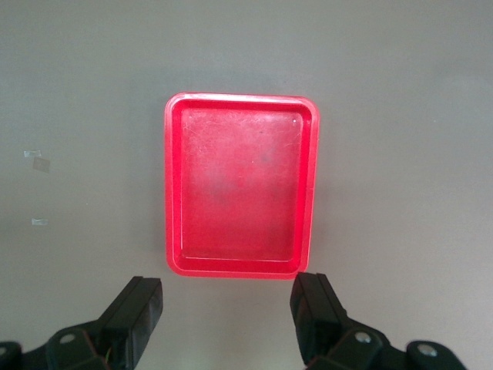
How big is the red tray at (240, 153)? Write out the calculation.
Actual size ~ 33.1 cm
Edge pixels: (236, 276), (242, 95)
Apparent size = sqrt((242 - 236)**2 + (276 - 95)**2) = 181 px
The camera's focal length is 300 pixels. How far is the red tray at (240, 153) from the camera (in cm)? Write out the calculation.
Depth = focal length * actual size / apparent size = 300 * 33.1 / 181 = 54.9 cm
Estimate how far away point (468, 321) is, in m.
0.606
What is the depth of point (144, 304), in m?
0.156
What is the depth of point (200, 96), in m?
0.507
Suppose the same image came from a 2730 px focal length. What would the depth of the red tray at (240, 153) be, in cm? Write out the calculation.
Depth = focal length * actual size / apparent size = 2730 * 33.1 / 181 = 499.2 cm
